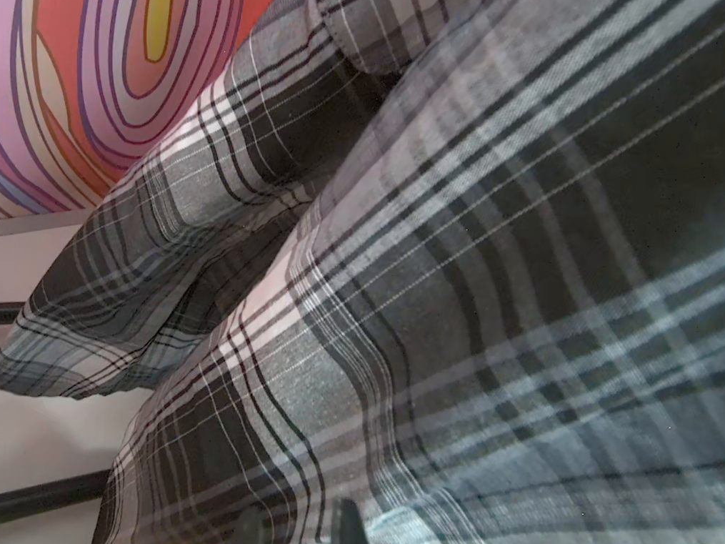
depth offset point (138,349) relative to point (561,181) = 19.2 cm.
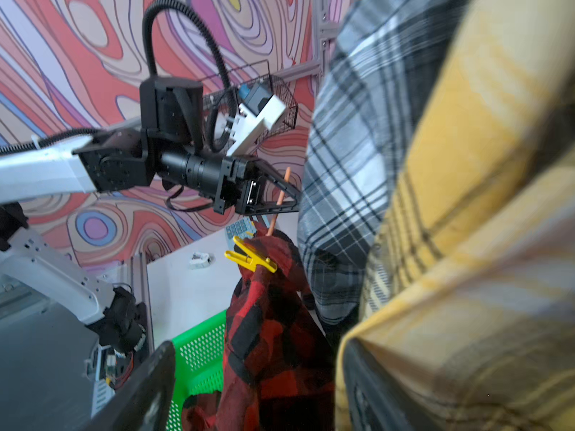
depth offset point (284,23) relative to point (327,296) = 44.6 cm.
